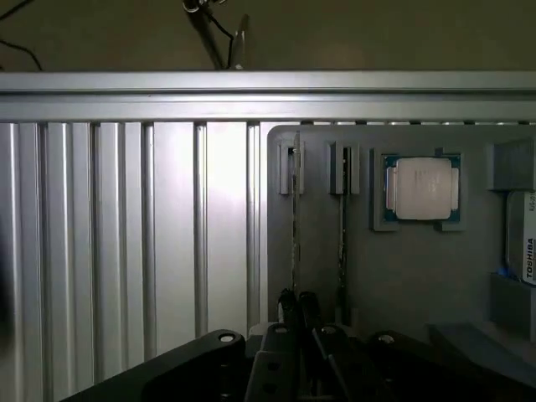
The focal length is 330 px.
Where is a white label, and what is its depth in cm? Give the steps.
Position in the image: (529, 225)
Opposite edges: (528, 192), (528, 282)
Apparent span = 282 - 192 = 90 px
Physical span ≈ 5.7 cm
Depth = focal length × physical span / apparent span = 330 × 5.7 / 90 = 20.9 cm
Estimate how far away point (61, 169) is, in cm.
24.6
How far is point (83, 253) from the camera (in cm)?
24.7
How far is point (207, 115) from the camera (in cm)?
24.3
